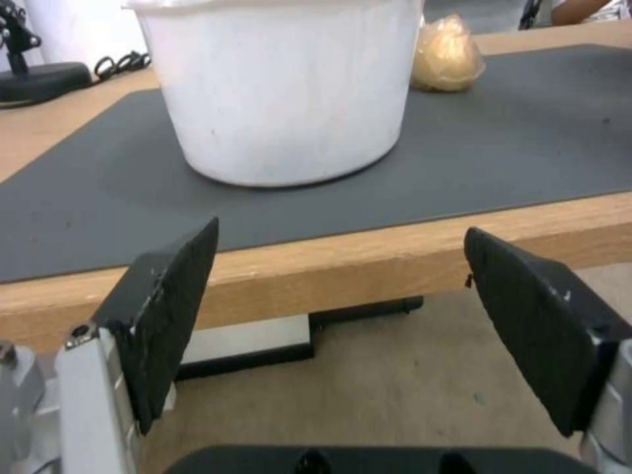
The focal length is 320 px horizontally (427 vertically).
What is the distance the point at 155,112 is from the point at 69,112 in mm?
149

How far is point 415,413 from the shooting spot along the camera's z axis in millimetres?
961

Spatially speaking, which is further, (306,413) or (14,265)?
(306,413)

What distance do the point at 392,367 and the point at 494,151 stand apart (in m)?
0.906

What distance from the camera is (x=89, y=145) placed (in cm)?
33.1

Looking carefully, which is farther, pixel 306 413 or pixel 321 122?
pixel 306 413

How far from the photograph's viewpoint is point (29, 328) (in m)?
0.166

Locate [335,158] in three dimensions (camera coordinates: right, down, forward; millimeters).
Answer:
(15, -44, 234)

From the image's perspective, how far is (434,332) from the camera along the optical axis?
1174 mm

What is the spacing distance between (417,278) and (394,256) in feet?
0.059

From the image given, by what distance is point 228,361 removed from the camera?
110.8 centimetres

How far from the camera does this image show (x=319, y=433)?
937 millimetres

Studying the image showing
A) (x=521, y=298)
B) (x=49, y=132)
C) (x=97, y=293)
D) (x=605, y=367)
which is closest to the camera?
(x=605, y=367)

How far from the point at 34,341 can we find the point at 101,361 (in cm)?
14.4

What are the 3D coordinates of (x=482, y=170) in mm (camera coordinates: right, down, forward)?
(127, -39, 241)

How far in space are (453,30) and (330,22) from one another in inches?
9.94

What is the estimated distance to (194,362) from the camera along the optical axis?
3.607 feet

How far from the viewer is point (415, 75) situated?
391 mm

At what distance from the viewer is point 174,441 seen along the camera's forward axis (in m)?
0.950

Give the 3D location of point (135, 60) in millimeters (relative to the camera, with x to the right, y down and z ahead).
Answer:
(-392, -291, 691)

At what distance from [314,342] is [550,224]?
1037 millimetres

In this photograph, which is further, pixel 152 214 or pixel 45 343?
pixel 152 214

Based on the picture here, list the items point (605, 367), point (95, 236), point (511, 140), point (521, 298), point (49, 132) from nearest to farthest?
point (605, 367), point (521, 298), point (95, 236), point (511, 140), point (49, 132)
